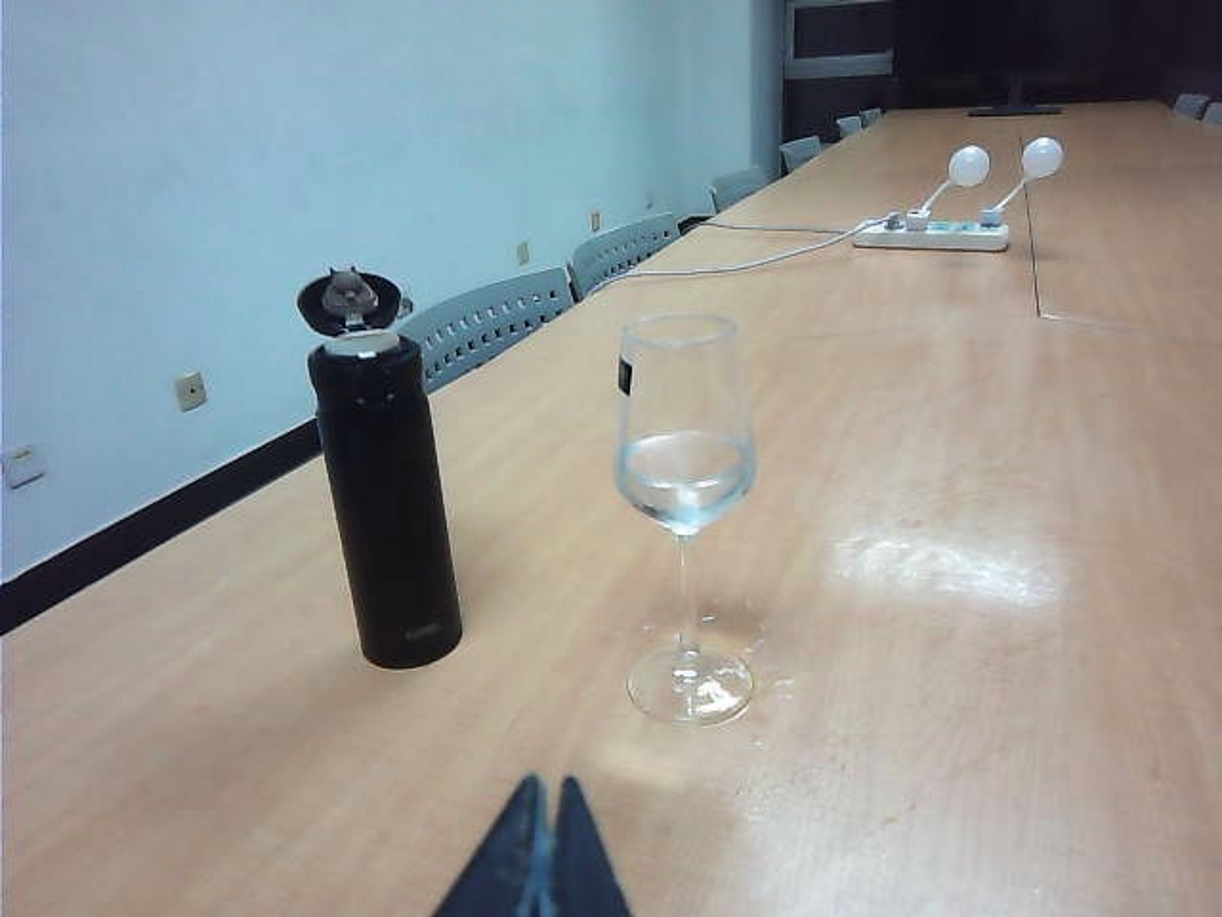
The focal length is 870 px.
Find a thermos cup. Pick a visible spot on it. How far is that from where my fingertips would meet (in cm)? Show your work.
Where the fingertips would meet: at (540, 794), depth ≈ 9.6 cm
Thermos cup: at (386, 507), depth ≈ 51.5 cm
Ahead = object depth - fingertip depth = 51.5 - 9.6 = 41.9 cm
Right of the fingertips ≈ -13.1 cm
Down from the fingertips ≈ -0.7 cm
Straight-line distance = sqrt(ahead^2 + right^2 + down^2) = sqrt(41.9^2 + (-13.1)^2 + (-0.7)^2) = 43.9 cm
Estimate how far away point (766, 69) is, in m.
6.065
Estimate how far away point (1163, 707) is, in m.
0.491
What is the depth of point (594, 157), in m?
4.622
